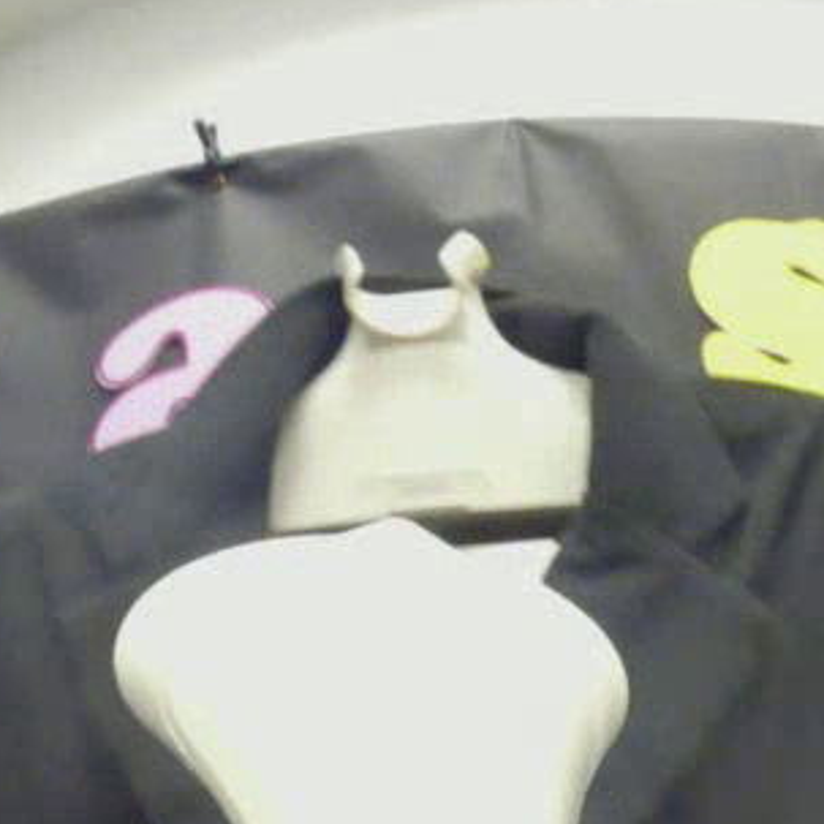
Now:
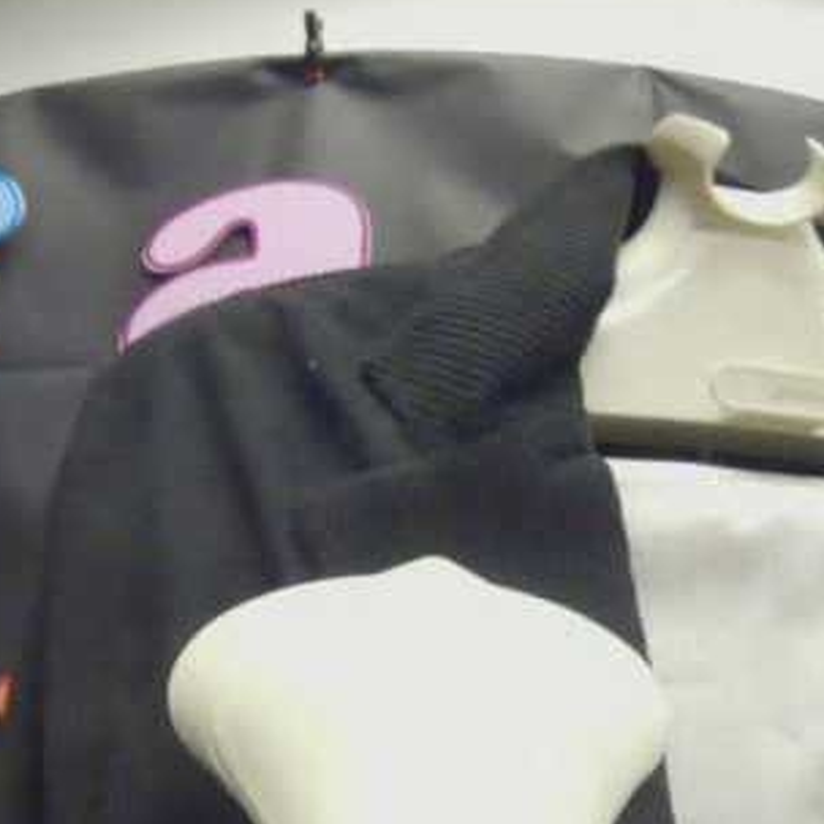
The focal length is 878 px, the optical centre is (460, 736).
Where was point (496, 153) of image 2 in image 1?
[387, 231]
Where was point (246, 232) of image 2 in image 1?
[177, 343]
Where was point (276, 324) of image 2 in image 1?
[69, 522]
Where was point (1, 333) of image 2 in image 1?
out of view
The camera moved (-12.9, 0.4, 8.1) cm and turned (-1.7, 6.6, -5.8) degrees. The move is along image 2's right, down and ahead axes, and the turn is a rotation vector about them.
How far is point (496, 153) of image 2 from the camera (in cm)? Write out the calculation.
In image 1: (387, 231)
Lens distortion: too large to triangulate
Depth ~ 60.9 cm
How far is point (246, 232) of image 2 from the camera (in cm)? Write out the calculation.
In image 1: (177, 343)
Lens distortion: too large to triangulate
Depth ~ 62.9 cm
